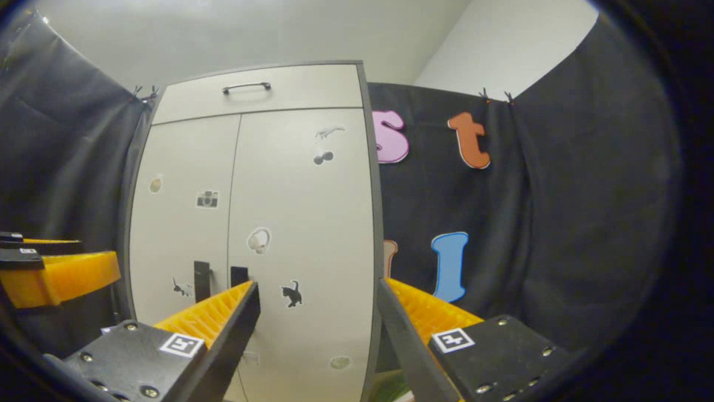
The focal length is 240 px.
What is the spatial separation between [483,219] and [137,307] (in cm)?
107.6

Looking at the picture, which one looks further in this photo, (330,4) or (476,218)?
(330,4)

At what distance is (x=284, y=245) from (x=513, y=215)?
33.74 inches

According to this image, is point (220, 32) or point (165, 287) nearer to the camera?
point (165, 287)

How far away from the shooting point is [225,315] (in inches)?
3.85

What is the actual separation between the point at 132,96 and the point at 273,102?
862 millimetres

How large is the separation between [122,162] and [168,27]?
119.3 centimetres

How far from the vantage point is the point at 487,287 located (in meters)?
0.822

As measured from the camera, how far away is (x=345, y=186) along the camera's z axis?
1.334 ft

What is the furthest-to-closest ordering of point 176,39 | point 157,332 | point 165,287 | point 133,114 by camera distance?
point 176,39
point 133,114
point 165,287
point 157,332

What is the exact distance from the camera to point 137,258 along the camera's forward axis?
320 millimetres

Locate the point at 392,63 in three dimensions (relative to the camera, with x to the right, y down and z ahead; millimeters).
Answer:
(352, -1278, 1685)

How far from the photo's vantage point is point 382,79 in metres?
1.894

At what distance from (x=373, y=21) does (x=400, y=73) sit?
26.23 inches

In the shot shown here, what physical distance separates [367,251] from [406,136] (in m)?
0.601

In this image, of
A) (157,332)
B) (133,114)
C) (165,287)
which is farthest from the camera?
(133,114)

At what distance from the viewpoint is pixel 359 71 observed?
492mm

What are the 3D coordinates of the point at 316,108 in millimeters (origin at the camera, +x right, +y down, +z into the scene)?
(-78, -215, 448)

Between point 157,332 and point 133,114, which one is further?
point 133,114

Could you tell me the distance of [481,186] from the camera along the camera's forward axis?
83.0cm

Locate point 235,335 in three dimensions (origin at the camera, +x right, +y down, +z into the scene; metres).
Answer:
(-0.056, 0.079, 0.092)

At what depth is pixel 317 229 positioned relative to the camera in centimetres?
38.7

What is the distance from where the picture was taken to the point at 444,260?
815 millimetres
